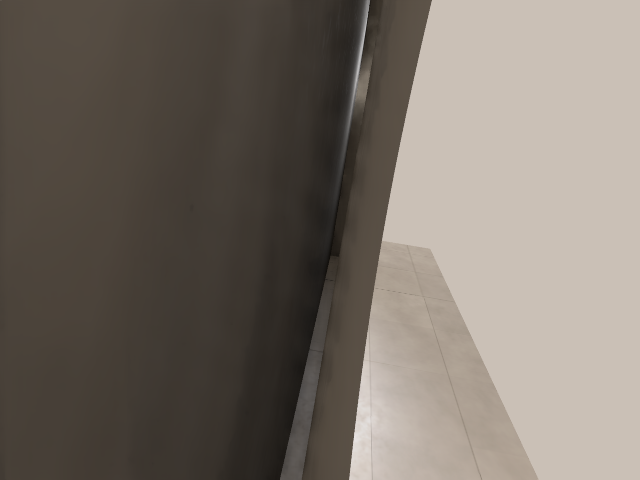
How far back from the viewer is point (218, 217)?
0.22 m

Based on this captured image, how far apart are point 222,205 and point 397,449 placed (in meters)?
1.63

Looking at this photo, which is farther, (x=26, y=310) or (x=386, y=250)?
(x=386, y=250)

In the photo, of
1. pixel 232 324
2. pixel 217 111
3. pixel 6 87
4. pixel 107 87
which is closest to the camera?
pixel 6 87

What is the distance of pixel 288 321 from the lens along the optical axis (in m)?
0.71

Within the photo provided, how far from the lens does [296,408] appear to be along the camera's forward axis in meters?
1.65

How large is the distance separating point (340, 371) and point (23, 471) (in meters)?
0.12

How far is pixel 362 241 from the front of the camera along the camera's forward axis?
38 millimetres

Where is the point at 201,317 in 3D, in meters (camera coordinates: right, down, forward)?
(-0.074, 0.048, 0.221)

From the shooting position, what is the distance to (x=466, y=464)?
149.5cm

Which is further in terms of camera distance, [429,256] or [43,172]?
[429,256]

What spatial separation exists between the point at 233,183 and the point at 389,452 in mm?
1607

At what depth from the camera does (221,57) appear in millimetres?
186

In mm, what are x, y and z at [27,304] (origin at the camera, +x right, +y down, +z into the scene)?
(-76, 17, 93)

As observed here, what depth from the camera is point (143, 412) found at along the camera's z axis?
0.545 feet

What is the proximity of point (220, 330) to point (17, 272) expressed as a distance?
18.7 cm

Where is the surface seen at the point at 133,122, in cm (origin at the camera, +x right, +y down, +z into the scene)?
(-6.5, -4.1, 12.3)

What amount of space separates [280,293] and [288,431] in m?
1.05

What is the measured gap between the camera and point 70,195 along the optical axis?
101mm

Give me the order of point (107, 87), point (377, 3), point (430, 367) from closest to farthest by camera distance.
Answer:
point (107, 87), point (430, 367), point (377, 3)

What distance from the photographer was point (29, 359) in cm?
9.6

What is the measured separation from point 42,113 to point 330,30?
2.014ft

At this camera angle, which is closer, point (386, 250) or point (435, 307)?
point (435, 307)
